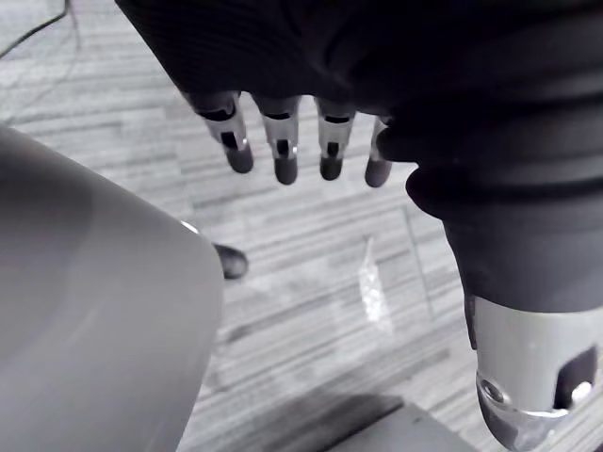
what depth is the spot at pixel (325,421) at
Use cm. 63.7 centimeters.
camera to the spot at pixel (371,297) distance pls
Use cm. 69.6 centimeters.
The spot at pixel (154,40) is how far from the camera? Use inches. 2.9 inches.
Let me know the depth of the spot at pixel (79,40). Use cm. 54.3 centimeters.
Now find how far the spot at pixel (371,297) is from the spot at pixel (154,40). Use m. 0.682 meters.
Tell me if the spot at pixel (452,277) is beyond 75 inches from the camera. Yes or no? No.
